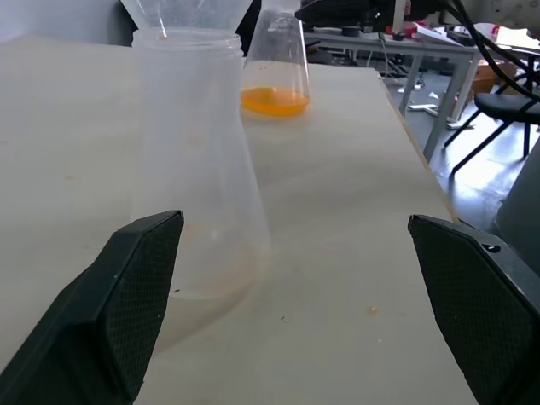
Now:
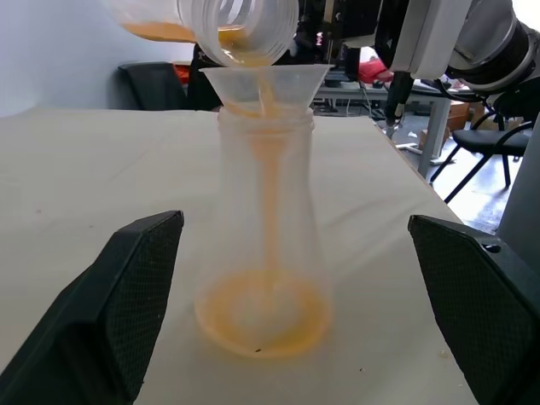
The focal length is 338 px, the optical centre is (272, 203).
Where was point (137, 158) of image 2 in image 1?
[126, 98]
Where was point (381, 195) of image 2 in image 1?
[378, 156]
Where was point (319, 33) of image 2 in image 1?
out of view
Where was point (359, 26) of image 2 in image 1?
out of view
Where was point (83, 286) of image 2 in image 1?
on the gripper
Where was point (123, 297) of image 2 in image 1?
on the gripper
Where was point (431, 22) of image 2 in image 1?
out of view
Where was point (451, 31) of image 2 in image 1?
out of view
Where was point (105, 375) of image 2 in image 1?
on the gripper
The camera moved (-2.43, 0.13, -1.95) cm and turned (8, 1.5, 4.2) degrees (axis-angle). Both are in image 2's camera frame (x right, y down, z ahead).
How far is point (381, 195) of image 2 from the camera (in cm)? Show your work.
In image 1: (378, 156)
Lens distortion: small
With the camera's turn undone = (378, 156) rotated by (-8, -1.5, -4.2) degrees = (365, 196)
Parallax in x = 365 - 381 = -16 px
Pixels from centre = 365 - 272 = 93 px
Depth = (focal length * move right - pixels from centre * move ahead) / parallax = (338 * (-2.43) - 93 * (-1.95)) / (-16) = (-821.34 - (-181.35)) / (-16) = -639.99 / (-16) = 40.0 cm
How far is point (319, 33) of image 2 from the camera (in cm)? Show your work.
In image 1: out of view, so can't triangulate
Depth ~ 16.9 cm
